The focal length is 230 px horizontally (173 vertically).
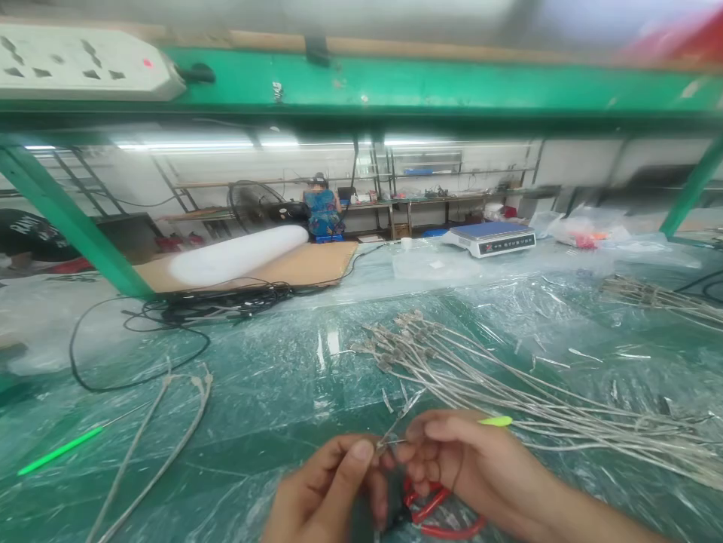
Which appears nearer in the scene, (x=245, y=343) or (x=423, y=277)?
(x=245, y=343)

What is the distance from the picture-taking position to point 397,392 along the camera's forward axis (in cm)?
34.5

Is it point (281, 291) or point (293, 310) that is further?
point (281, 291)

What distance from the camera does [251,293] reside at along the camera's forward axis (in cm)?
71.1

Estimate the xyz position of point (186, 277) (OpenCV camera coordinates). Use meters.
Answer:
(-0.486, 0.023, 0.766)

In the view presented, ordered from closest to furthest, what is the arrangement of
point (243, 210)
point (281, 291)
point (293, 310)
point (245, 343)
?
1. point (245, 343)
2. point (293, 310)
3. point (281, 291)
4. point (243, 210)

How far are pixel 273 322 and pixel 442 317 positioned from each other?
1.280 feet

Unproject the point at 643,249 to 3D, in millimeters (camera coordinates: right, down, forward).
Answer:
(957, -99, 646)

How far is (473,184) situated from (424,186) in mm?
767

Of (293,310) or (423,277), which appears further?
(423,277)

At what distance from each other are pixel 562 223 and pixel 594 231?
0.440 ft

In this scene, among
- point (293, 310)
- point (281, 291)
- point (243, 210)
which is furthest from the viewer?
point (243, 210)

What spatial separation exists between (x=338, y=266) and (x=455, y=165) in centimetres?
346.2

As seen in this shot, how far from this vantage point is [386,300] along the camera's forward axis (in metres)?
0.62

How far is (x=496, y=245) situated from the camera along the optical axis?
80.8 cm

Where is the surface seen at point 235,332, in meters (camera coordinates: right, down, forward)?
(-0.269, 0.177, 0.572)

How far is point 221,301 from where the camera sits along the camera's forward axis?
0.70 meters

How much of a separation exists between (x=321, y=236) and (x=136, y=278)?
1.86 m

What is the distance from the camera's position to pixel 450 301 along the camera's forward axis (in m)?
0.57

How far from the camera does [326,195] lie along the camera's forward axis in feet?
8.14

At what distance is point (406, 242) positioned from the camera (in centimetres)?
100.4

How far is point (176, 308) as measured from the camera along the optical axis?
69.4cm

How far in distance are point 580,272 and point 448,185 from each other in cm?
310.7
